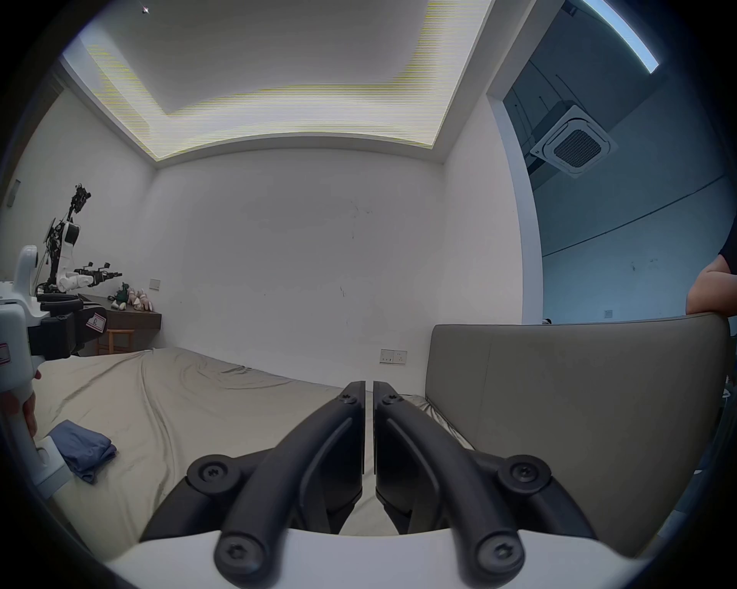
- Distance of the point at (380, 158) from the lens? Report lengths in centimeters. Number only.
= 163.2
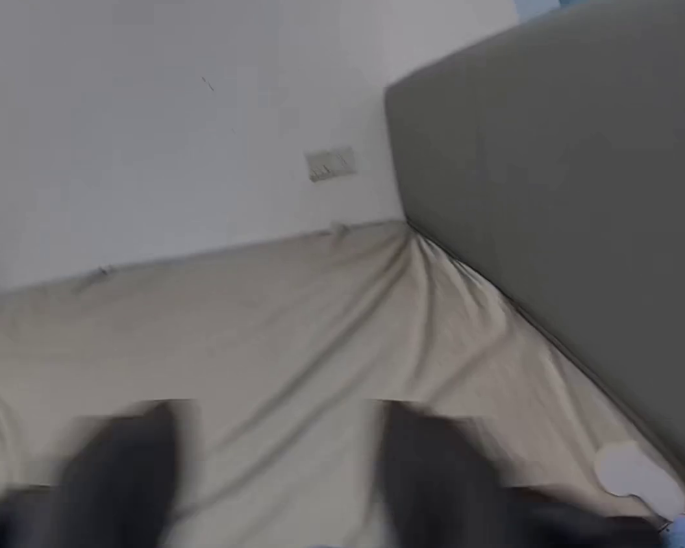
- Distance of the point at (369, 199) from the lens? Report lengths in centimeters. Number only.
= 145.5
